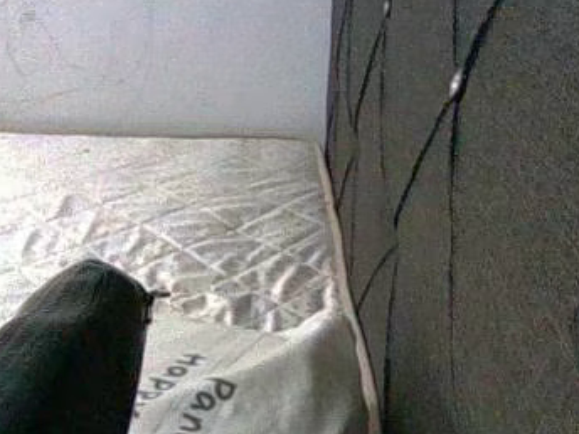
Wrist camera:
the surface at x=340, y=261 z distance from camera:
0.920 m
true distance the surface at x=462, y=280 to the surface at x=340, y=261:
0.520 m
the surface at x=462, y=280/the surface at x=382, y=333 farther from lens:
the surface at x=382, y=333
the surface at x=115, y=340 depth (from camera):
0.087 m
depth at the surface at x=105, y=431:
0.083 m
viewer distance to the surface at x=174, y=190:
1.089 m
the surface at x=105, y=431 to the surface at x=382, y=333 dist:
0.586 m
estimated depth of the surface at x=404, y=41:
0.603 m
